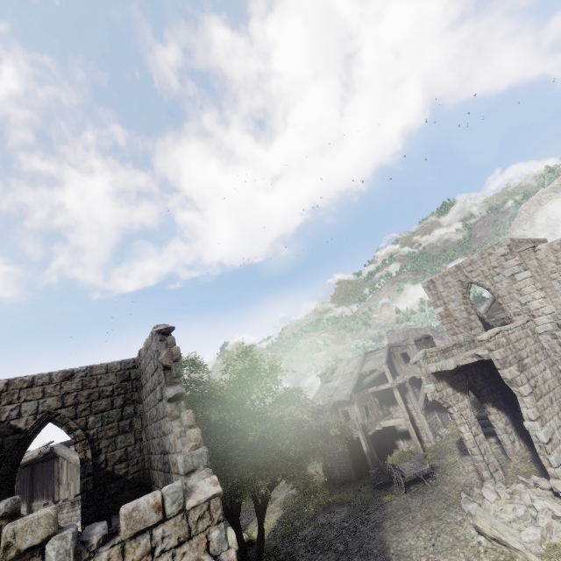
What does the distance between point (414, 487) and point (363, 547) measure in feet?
17.8

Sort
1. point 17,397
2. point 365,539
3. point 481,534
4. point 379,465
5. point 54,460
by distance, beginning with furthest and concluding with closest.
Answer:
1. point 379,465
2. point 54,460
3. point 365,539
4. point 481,534
5. point 17,397

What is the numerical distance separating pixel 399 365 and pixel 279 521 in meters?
15.4

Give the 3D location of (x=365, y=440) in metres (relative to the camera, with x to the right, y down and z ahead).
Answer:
(6.40, 11.99, 21.02)

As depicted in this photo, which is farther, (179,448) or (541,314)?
(541,314)

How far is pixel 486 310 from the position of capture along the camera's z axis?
27.2 m

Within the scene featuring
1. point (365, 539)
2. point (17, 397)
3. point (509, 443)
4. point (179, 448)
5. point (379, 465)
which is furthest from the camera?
point (379, 465)

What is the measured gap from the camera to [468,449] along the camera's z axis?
14.1m

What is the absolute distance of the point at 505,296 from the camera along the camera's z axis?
53.8 ft

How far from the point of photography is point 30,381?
8.82 m

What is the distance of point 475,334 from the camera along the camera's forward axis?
17.9 meters

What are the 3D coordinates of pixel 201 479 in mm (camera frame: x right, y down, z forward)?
(-1572, 3952, 5559)

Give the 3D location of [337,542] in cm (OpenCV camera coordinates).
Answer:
(301, 1372, 1471)

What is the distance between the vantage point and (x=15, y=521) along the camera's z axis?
392 cm

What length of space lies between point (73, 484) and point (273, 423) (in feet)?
48.4

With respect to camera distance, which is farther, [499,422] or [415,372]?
[415,372]

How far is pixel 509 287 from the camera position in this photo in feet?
53.2

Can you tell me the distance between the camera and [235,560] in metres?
4.93

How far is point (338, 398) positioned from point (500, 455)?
1075cm

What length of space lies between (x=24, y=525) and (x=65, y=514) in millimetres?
18463

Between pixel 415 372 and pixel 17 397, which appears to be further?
pixel 415 372

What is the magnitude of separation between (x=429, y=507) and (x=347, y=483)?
9.34 m

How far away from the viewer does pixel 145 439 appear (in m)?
9.59
